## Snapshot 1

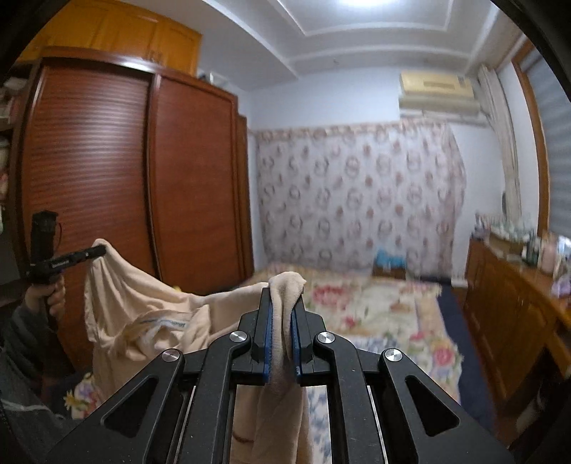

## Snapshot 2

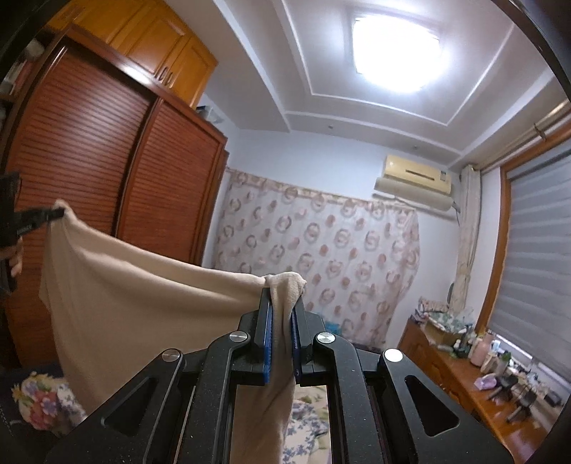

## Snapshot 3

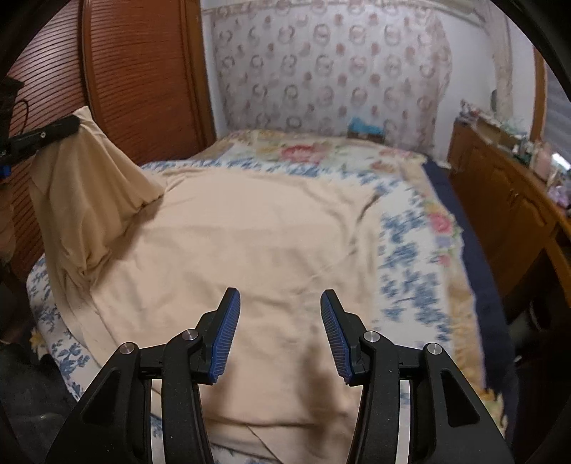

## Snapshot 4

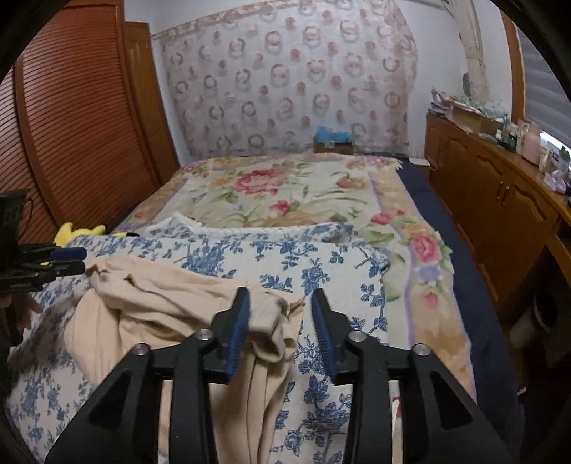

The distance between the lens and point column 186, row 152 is 207.9cm.
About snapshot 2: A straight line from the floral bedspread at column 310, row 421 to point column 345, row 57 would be 210.2cm long.
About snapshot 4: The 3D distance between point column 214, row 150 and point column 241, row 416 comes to 224.0cm.
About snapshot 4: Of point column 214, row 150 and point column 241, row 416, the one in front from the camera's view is point column 241, row 416.
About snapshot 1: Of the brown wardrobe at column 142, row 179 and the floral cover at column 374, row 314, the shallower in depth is the brown wardrobe.
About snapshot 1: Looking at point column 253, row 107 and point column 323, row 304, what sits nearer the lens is point column 323, row 304.
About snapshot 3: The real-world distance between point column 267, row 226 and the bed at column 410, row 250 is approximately 18.1cm.
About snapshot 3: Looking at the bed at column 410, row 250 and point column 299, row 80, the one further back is point column 299, row 80.
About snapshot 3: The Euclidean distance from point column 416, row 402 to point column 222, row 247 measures 23.2cm.
